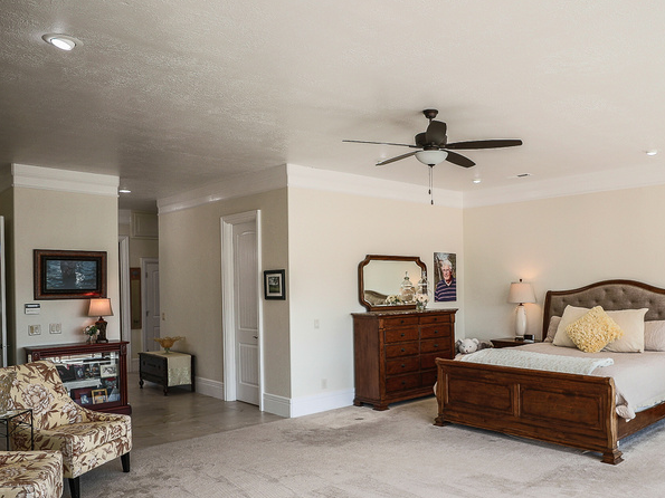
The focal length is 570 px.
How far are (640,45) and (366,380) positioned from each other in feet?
15.0

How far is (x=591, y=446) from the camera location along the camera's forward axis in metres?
4.15

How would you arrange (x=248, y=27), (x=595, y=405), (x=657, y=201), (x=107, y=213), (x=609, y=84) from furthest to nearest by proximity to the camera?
1. (x=107, y=213)
2. (x=657, y=201)
3. (x=595, y=405)
4. (x=609, y=84)
5. (x=248, y=27)

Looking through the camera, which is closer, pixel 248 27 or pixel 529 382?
pixel 248 27

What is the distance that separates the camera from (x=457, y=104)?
4.00 meters

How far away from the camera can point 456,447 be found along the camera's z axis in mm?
4667

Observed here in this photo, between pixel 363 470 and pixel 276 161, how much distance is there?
3.29m

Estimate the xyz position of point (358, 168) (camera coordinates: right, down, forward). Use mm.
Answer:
(308, -881, 6352)

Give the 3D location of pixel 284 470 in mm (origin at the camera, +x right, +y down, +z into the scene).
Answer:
(-349, 1676, 4301)

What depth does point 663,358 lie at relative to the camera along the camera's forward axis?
502cm

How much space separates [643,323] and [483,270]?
2472mm

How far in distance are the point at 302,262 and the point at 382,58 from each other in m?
3.38

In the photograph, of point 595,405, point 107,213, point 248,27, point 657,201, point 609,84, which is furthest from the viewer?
point 107,213

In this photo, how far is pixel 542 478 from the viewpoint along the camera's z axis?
3780 millimetres

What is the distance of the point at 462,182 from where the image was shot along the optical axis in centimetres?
703

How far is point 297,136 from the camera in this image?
5058mm

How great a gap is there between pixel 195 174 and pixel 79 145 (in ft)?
4.91

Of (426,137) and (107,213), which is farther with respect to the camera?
(107,213)

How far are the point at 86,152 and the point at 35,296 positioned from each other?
66.3 inches

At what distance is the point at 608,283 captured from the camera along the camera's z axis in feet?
20.3

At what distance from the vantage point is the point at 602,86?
3.56m

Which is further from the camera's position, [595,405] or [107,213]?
[107,213]

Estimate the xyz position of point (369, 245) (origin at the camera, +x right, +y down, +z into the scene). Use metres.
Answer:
(0.47, -0.04, 6.94)
